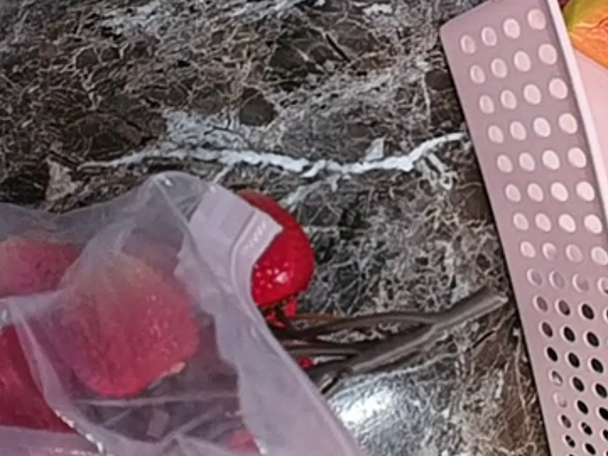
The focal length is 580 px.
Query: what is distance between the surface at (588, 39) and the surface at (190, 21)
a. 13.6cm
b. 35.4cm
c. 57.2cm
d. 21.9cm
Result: d
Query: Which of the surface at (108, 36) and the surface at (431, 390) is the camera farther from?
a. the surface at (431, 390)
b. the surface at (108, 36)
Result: a
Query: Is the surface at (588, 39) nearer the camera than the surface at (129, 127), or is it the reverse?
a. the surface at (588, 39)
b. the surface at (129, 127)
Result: b
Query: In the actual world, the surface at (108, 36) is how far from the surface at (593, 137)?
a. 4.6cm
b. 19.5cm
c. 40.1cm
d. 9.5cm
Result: b
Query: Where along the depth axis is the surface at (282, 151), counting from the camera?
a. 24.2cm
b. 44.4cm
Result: a
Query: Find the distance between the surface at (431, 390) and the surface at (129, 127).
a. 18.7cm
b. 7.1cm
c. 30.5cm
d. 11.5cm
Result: a
